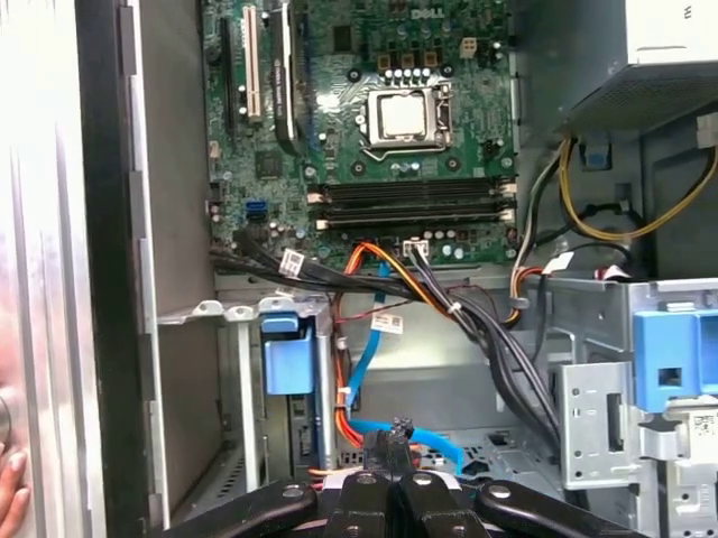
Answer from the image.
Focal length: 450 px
Question: does the point at <129, 24> sit closer to the lens than the point at <176, 473> does
Answer: Yes.

Question: Please tell me the depth of the point at <708, 272> as seen from the camera. Answer in m. Leave out the unit.
Answer: 0.294

Question: From this vantage point, how far off is the point at <54, 112>? Answer in m. Leave out the unit.
Answer: 0.376

Question: Is distance camera to the point at <249, 156> smaller than 0.8 meters?
Answer: Yes.

